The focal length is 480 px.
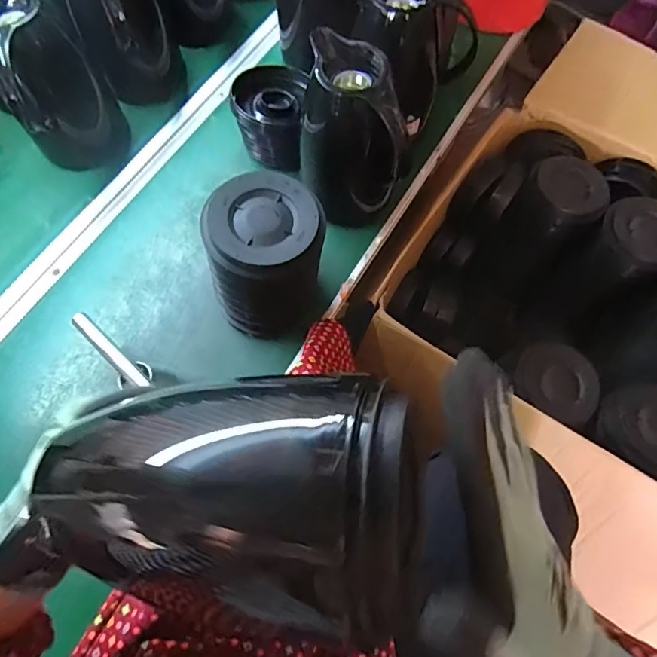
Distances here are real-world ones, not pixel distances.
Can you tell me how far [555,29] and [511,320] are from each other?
2.878ft

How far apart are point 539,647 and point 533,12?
91.5 cm

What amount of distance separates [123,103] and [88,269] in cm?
27.2

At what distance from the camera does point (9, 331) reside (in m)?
0.607

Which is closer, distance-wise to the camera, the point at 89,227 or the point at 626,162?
the point at 89,227

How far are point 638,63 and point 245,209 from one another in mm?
733

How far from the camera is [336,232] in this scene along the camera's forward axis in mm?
648

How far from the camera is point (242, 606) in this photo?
380 millimetres

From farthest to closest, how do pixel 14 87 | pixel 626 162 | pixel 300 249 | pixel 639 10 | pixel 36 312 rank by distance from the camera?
1. pixel 639 10
2. pixel 626 162
3. pixel 36 312
4. pixel 14 87
5. pixel 300 249

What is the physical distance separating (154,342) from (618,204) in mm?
692

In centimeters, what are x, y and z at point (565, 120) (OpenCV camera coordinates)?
(38.8, -34.0, 78.5)

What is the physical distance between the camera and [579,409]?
65.9cm

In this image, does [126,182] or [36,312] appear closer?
[36,312]

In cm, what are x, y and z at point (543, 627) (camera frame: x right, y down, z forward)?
(9.5, 13.2, 21.2)

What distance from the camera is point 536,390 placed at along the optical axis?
2.149ft

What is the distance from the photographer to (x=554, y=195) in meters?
0.737

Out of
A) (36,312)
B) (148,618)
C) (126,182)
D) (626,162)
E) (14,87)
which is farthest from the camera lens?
(626,162)

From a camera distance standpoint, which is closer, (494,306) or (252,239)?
(252,239)

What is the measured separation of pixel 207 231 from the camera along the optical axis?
0.468 metres

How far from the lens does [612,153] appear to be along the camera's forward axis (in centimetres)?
77.5

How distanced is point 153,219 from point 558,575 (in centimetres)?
62.3

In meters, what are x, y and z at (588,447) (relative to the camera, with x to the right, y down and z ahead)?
(0.320, 0.147, 0.589)

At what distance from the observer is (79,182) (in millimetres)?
686
